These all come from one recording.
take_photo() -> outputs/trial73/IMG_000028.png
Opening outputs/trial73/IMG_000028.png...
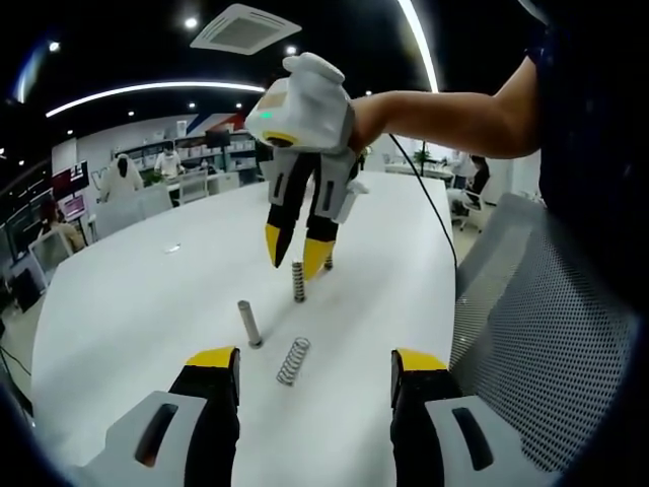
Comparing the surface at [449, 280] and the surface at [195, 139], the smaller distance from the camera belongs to the surface at [449, 280].
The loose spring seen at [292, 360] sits 194 mm from the camera.
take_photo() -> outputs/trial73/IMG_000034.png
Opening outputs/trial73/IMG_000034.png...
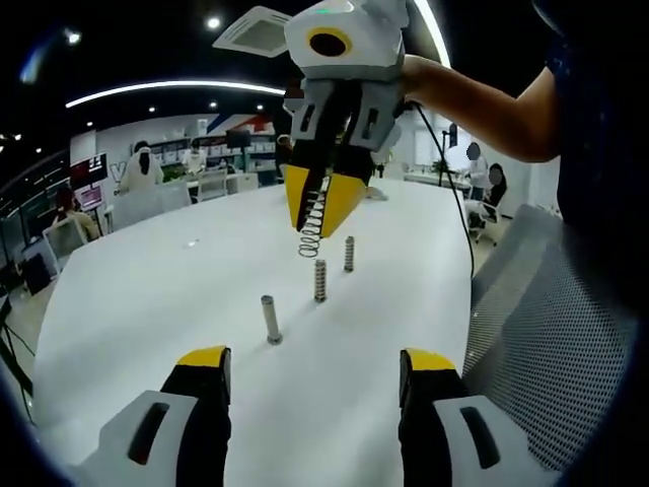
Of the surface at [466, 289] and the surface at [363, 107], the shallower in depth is the surface at [363, 107].
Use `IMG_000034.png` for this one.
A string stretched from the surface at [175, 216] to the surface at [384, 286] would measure 900 mm.
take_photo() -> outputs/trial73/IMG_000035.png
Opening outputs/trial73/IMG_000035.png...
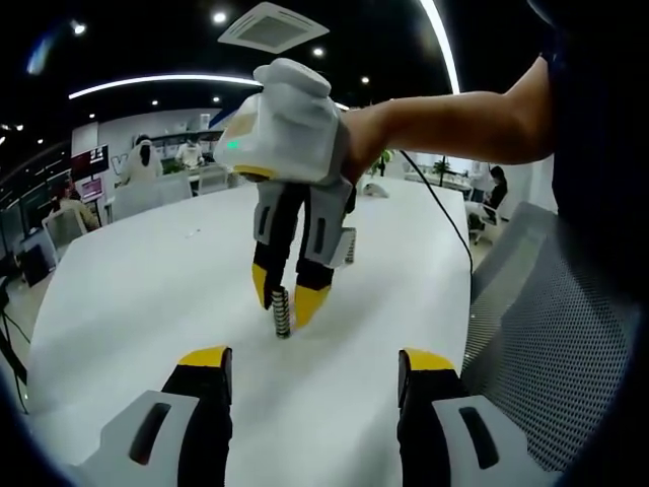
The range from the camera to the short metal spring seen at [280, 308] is 195 mm.
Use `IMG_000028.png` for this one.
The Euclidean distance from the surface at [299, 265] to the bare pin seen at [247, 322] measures 96 mm.
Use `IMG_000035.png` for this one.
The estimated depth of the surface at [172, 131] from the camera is 3322 mm.
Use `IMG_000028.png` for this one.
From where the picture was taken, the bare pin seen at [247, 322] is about 191 mm away.
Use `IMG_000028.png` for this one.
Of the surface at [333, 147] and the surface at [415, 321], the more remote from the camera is the surface at [415, 321].
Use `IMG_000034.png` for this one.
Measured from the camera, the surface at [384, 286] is 314 mm away.
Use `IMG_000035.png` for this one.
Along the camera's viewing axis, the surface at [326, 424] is 123 mm out.
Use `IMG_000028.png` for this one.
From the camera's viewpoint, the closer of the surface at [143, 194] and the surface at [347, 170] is the surface at [347, 170].
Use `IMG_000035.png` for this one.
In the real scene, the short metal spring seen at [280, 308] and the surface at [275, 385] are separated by 72 mm, point to point.
